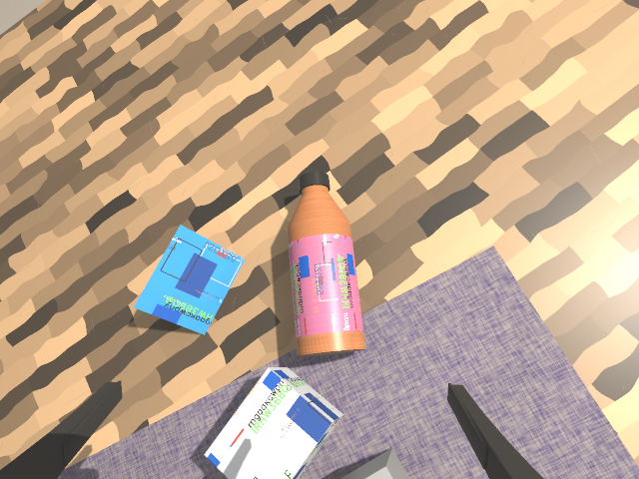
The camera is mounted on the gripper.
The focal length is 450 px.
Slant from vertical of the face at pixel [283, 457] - 90 degrees
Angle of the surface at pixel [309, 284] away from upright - 74 degrees
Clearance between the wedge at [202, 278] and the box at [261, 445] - 8.9 centimetres
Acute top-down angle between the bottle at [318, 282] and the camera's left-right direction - 84 degrees
